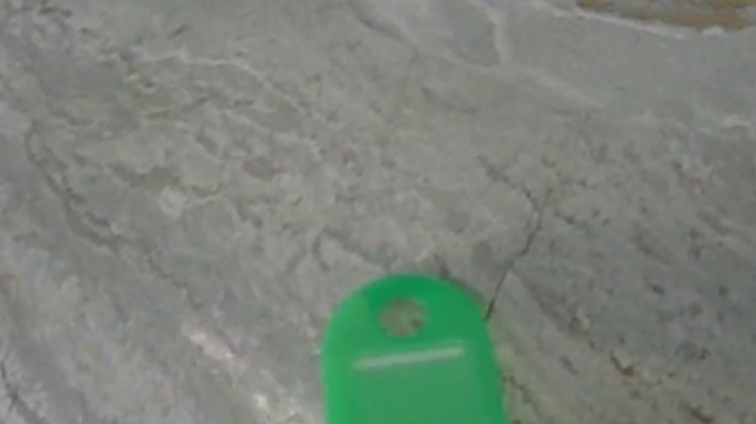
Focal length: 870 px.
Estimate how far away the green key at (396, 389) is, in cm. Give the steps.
True span ≈ 2.3 cm
Endpoints: (324, 399), (500, 377)
Span in the image = sqrt((500 - 324)^2 + (399 - 377)^2) = 177 px
Distance from the camera = focal length * true span / span in the image = 870 * 2.3 / 177 = 11.3 cm
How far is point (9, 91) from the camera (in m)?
0.15
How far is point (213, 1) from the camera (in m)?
0.13
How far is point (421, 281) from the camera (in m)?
0.12
